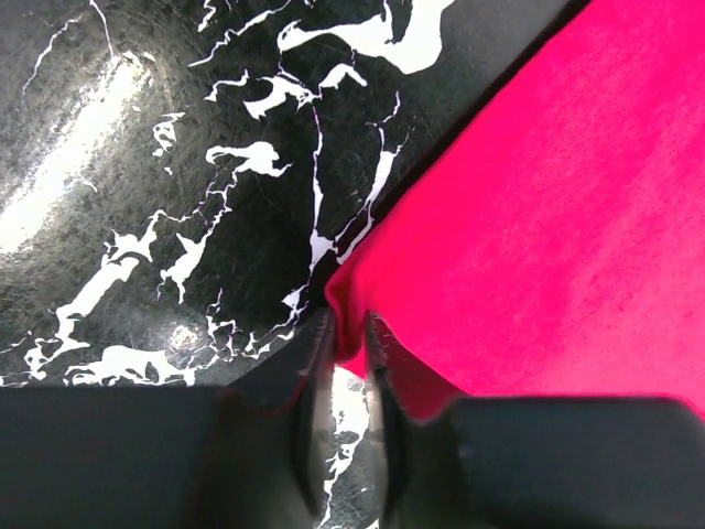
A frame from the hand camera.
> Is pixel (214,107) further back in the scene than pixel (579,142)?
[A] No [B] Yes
A
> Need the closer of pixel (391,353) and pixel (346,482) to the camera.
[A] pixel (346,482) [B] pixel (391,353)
B
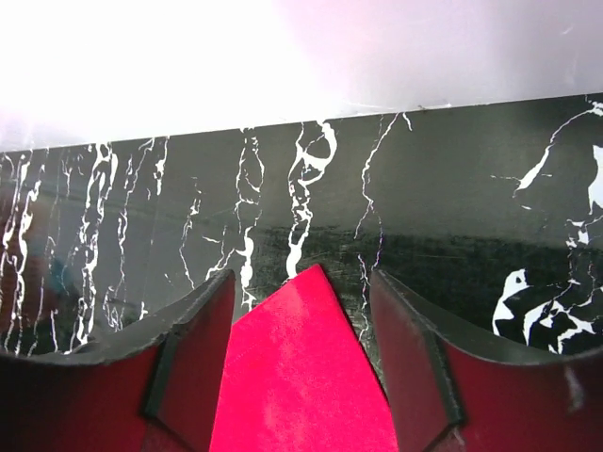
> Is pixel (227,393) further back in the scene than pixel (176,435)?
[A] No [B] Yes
B
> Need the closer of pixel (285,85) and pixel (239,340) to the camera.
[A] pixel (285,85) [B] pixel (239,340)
A
